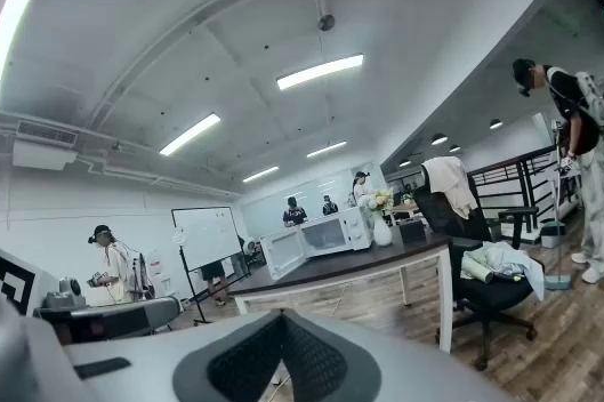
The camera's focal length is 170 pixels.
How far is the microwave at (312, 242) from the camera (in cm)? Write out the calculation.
Physical size ≈ 59.8 cm
Edge pixels: (266, 258), (367, 224)
Size in the image = √((367 - 266)² + (258 - 224)²) = 107 px
Distance from the camera = focal length × physical size / size in the image = 170 × 59.8 / 107 = 95.0 cm
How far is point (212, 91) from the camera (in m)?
2.586
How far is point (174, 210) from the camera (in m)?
2.201
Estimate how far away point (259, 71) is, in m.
2.456
